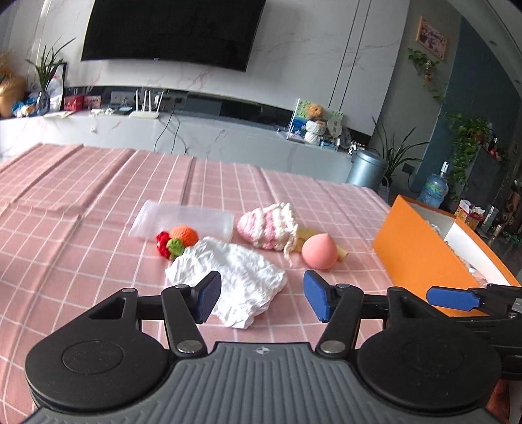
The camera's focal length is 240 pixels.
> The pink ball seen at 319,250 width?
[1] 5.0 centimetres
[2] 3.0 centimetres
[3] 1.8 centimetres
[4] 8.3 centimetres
[1]
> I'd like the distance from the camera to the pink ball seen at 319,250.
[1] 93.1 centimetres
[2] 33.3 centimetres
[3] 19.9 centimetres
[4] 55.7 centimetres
[2]
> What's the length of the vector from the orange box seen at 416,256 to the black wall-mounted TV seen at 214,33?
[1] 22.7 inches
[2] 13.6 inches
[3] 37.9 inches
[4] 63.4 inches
[4]
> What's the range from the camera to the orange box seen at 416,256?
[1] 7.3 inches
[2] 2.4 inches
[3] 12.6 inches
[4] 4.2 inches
[3]
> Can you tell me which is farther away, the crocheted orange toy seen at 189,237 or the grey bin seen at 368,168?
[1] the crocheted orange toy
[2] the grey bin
[2]
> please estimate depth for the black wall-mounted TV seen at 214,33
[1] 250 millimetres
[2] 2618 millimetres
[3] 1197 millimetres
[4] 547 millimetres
[3]
